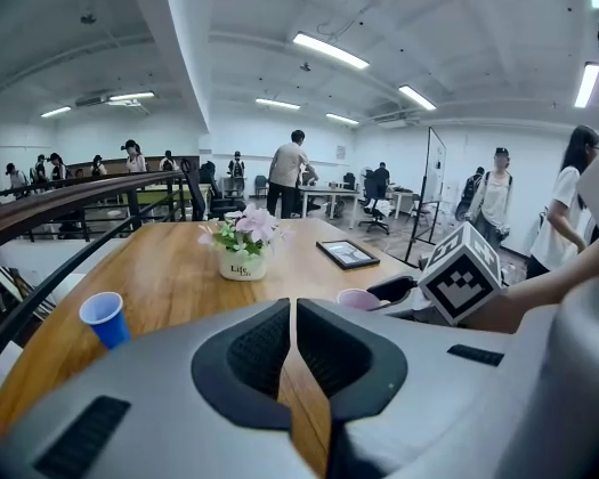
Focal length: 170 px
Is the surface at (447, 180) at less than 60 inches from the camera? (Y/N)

N

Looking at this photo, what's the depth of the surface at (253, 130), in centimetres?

481 centimetres.

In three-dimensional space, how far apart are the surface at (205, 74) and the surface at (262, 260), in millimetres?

Just about 4288 millimetres.

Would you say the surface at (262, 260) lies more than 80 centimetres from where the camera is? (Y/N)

N

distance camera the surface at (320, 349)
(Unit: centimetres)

9 centimetres or so.

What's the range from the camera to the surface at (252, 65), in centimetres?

The surface at (252, 65) sits about 265 centimetres away.

